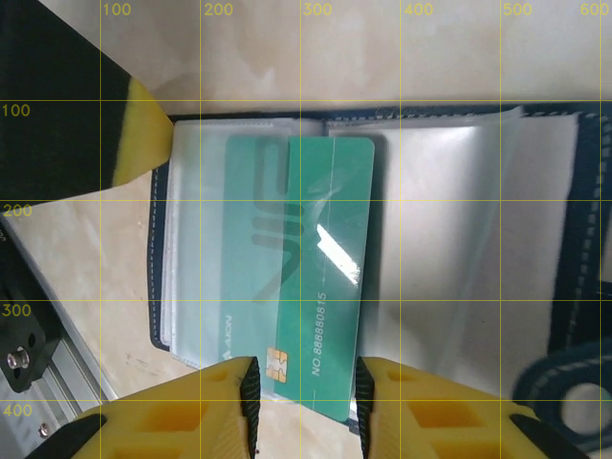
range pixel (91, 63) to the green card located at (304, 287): 9 cm
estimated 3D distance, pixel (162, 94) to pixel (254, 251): 9 cm
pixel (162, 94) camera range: 16 cm
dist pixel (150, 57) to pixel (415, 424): 17 cm
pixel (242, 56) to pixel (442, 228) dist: 9 cm
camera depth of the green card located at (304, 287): 12 cm
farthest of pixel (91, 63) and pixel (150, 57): pixel (150, 57)
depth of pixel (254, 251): 13 cm
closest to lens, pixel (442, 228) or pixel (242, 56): pixel (442, 228)
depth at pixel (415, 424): 6 cm
